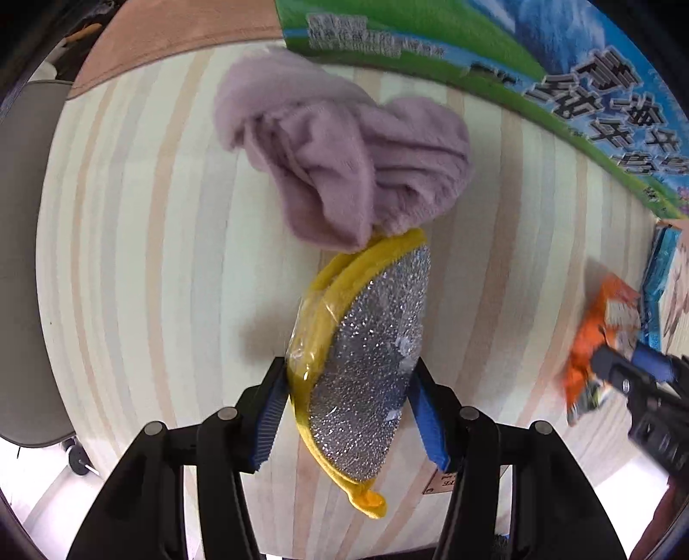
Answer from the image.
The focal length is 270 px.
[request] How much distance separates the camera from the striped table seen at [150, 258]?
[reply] 105mm
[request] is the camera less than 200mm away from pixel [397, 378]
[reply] yep
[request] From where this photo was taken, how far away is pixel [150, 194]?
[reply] 98mm
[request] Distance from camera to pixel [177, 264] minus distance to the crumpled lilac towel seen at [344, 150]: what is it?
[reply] 32mm
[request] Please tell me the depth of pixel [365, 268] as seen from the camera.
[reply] 85mm
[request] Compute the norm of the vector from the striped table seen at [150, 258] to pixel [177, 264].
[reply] 18mm
